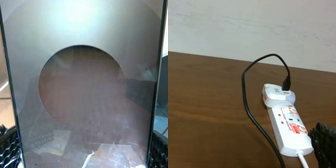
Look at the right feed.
Operator: How far ahead, along the approach direction, is the strip @ (289, 126) from the gripper fingers in millimeters?
Robot: 167
Operator: Tell me whether the white adapter @ (278, 95) is left or right of the end effector.
Robot: right
Operator: The white adapter @ (278, 95): still ahead of the fingertips after they advance 90 mm in the direction they face?
Robot: Yes
